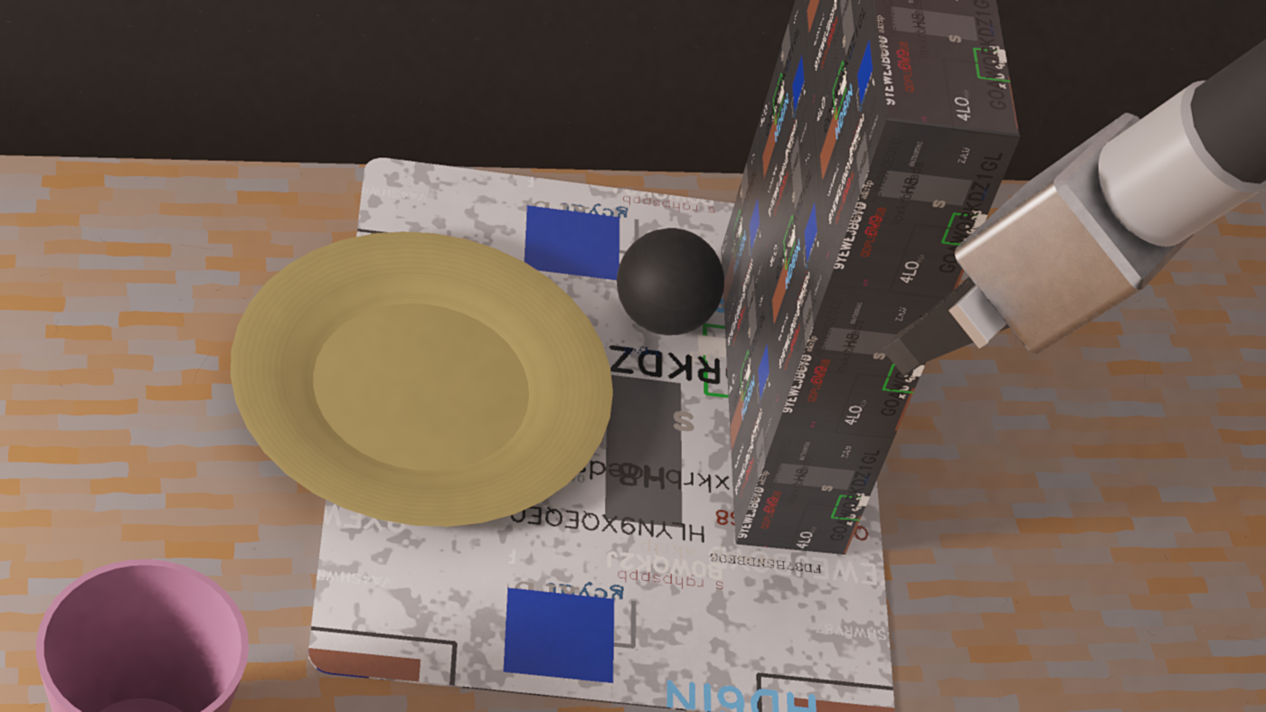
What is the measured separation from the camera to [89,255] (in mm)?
1210

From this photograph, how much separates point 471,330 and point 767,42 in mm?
472

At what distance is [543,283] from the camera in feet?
4.040

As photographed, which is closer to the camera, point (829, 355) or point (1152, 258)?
point (1152, 258)

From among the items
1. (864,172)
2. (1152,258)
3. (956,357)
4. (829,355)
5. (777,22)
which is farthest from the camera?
(777,22)

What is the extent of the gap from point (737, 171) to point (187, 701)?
2.534ft

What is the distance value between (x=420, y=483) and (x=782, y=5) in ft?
1.871

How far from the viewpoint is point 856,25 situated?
1.012m

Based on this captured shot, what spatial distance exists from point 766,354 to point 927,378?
157mm

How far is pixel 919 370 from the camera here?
105.9cm

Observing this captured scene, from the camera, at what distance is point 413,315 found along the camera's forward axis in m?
1.214

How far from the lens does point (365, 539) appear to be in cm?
112.2

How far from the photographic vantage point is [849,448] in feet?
3.614

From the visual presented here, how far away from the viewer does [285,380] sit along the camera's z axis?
116.4cm

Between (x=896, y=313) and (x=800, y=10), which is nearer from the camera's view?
(x=896, y=313)

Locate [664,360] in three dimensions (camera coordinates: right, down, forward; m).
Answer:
(0.016, 0.003, 1.230)

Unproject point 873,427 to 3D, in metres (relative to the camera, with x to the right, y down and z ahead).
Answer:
(0.112, 0.034, 1.090)

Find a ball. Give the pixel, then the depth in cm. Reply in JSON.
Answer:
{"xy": [670, 281], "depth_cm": 120.0}

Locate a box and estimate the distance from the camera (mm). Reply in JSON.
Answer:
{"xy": [851, 246], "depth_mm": 996}
